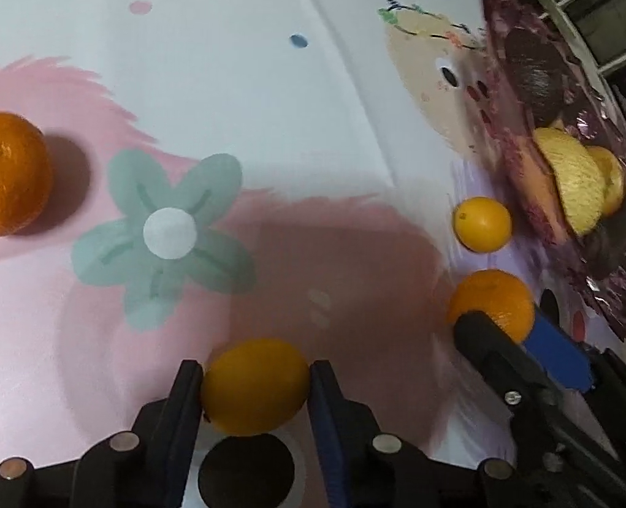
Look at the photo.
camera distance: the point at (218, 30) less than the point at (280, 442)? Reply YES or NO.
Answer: NO
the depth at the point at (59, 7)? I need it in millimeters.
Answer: 132 mm
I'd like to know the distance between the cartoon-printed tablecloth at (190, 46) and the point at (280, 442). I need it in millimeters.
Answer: 187 mm
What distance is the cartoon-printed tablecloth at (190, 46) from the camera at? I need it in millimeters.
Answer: 160 mm
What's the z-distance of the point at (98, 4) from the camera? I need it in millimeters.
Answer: 142 mm
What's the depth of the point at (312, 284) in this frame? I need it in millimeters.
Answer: 161 mm
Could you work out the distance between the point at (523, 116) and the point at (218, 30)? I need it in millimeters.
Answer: 159 mm
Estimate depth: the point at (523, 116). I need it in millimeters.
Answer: 155 mm
